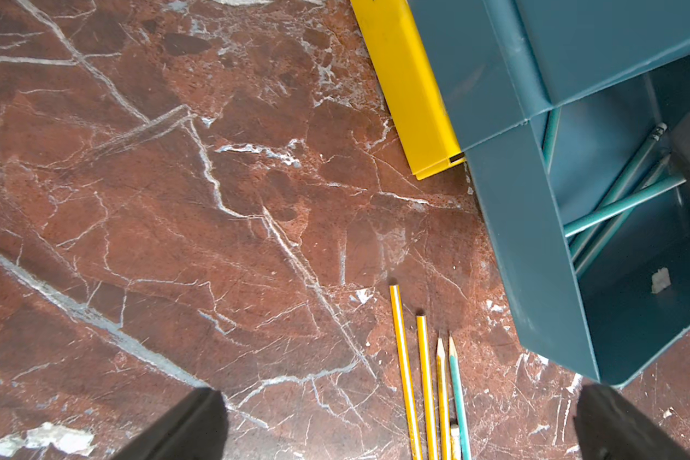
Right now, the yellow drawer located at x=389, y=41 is 0.202 meters from the gripper tips.
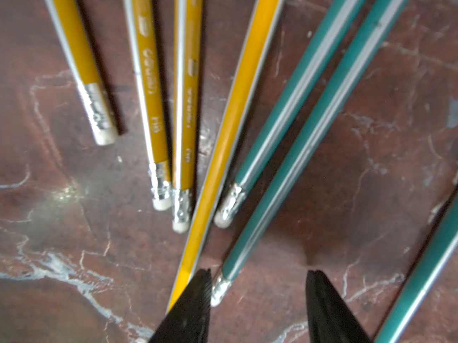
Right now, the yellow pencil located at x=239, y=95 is 0.068 meters from the gripper tips.
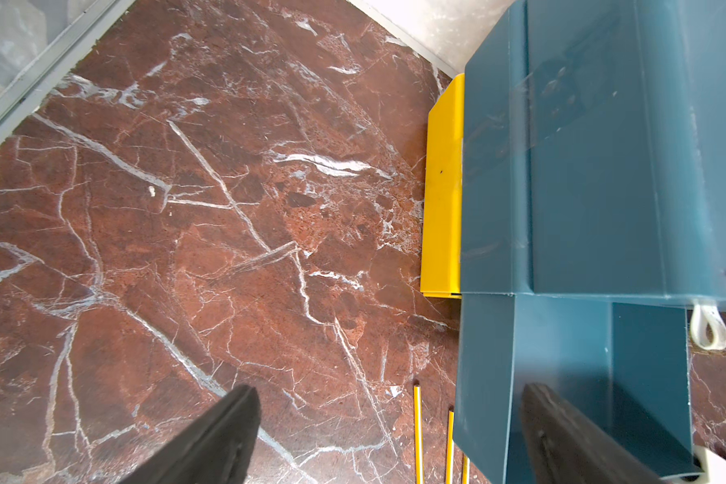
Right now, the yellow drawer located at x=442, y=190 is 0.207 meters from the gripper tips.
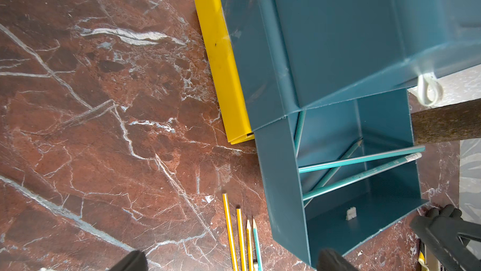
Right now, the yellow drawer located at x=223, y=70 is 0.192 meters from the gripper tips.
